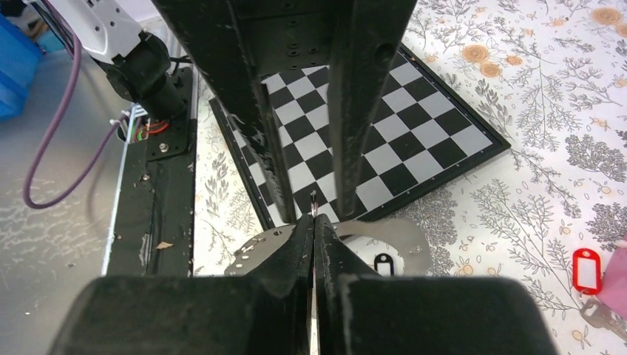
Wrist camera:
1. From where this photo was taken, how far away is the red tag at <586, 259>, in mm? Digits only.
330
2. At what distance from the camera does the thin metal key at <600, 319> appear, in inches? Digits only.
12.1
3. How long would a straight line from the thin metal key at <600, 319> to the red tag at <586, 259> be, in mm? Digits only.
58
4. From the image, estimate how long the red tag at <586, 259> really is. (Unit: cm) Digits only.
4.8
